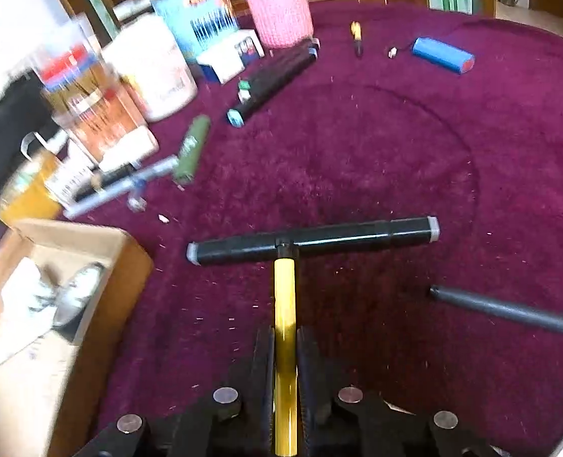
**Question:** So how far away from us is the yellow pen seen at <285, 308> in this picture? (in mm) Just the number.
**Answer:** 120

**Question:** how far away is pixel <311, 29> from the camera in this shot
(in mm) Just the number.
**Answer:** 365

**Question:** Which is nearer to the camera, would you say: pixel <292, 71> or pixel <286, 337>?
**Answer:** pixel <286, 337>

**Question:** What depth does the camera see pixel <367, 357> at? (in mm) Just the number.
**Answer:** 135

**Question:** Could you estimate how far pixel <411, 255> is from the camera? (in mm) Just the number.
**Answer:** 160

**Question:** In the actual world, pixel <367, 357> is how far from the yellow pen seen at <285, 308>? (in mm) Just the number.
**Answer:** 51

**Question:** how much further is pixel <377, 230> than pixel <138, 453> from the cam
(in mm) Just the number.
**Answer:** 107

